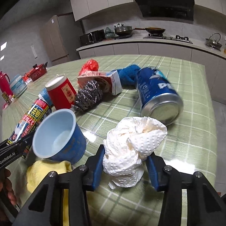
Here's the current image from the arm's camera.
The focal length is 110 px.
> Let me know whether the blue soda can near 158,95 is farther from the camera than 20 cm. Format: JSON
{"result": false}
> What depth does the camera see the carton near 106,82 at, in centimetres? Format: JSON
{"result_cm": 20.6}
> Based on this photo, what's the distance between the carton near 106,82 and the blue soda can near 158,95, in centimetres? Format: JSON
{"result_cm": 11.9}
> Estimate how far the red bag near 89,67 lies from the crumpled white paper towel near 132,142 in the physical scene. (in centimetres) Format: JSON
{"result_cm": 26.4}
